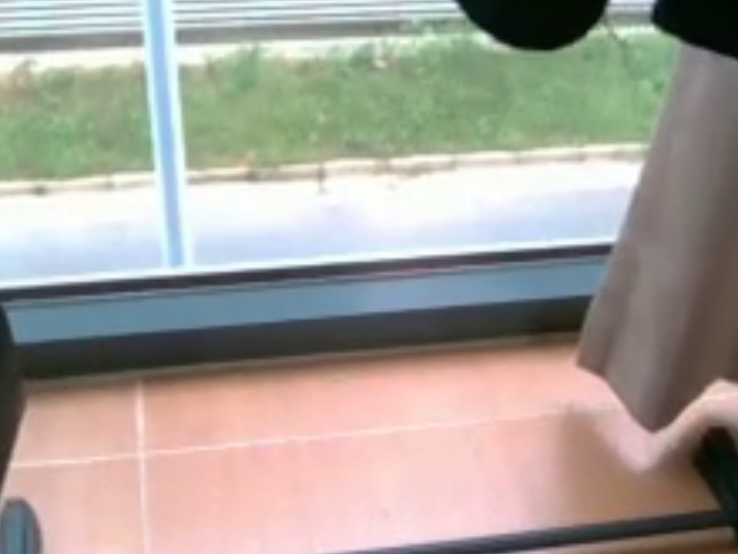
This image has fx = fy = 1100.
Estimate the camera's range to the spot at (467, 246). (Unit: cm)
roughly 144.7 centimetres
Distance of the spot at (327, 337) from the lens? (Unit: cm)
roughly 141.4 centimetres
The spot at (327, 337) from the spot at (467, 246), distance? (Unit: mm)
roughly 220 millimetres
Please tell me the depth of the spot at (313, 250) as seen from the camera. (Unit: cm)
roughly 139.7 centimetres
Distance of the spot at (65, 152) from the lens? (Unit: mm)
roughly 1261 millimetres
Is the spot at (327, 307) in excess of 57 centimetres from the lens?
yes
